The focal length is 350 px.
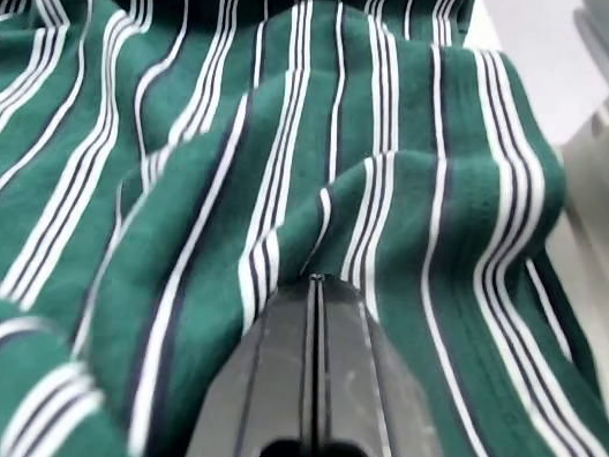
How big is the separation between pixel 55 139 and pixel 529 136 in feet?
0.504

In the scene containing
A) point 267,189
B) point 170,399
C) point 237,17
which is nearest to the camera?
point 170,399

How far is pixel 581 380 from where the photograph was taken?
85mm

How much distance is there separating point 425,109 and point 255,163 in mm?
60

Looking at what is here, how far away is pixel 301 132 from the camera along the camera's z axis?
0.115m

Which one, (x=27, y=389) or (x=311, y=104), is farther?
(x=311, y=104)

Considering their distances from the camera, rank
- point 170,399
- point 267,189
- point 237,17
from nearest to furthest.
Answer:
point 170,399 < point 267,189 < point 237,17

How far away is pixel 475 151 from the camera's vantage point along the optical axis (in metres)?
0.107

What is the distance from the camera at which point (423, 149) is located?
0.111 m

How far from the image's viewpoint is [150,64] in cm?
15.0

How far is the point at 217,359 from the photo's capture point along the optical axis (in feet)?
0.239

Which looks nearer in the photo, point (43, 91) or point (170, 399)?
point (170, 399)

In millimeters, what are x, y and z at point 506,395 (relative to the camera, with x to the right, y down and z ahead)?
(48, 40, 81)

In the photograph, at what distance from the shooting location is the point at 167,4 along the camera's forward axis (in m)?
0.171

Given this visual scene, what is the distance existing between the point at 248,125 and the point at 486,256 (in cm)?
7.7

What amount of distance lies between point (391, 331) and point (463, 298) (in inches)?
0.85

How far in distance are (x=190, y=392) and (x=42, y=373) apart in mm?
33

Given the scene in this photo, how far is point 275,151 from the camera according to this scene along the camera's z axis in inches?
4.30

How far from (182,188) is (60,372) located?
5.0 cm

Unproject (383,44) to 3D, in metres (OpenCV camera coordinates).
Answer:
(0.029, -0.068, 0.135)

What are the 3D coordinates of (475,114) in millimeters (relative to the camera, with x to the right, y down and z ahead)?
(55, -37, 115)

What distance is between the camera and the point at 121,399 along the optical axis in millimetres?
71
